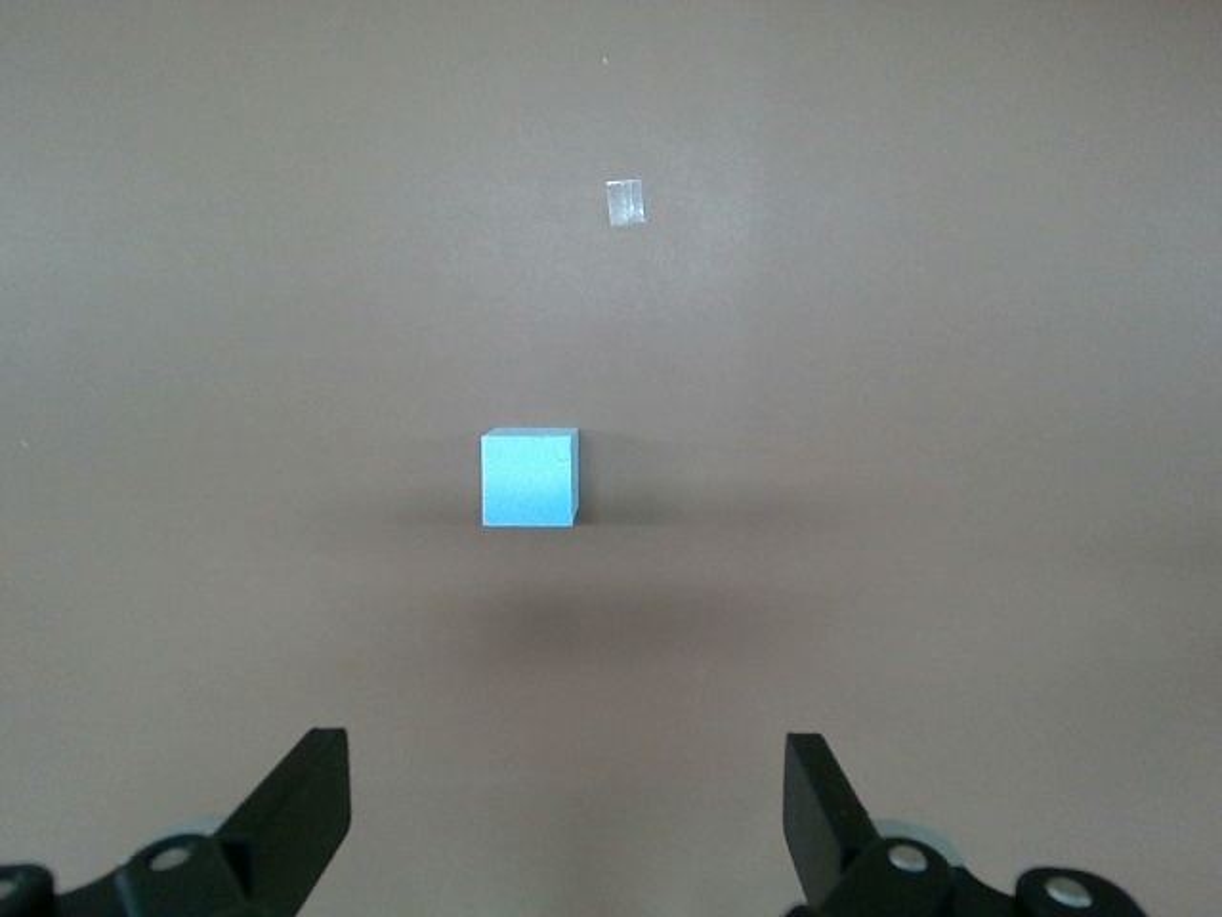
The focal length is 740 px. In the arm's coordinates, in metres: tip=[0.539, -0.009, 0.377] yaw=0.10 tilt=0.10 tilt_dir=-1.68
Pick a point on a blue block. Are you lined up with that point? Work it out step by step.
Blue block: at (527, 478)
Where the gripper would land: (614, 453)
Offset right in the picture ≈ -0.055 m
Offset up in the picture ≈ -0.005 m
Picture right, in the arm's axes = (cos(yaw), sin(yaw)) = (cos(0.10), sin(0.10)) = (0.995, 0.100)
Picture up, in the arm's axes = (-sin(yaw), cos(yaw)) = (-0.100, 0.995)
Move = offset right × picture right + offset up × picture up = -0.055 × (0.995, 0.100) + (-0.005) × (-0.100, 0.995) = (-0.054, -0.010) m
Goal = tip + move = (0.539, -0.009) + (-0.054, -0.010) = (0.485, -0.019) m
Distance to move = √((-0.054)² + (-0.010)²) = 0.055 m
Lined up (within 0.02 m)? 0.055 ≥ 0.02, so no
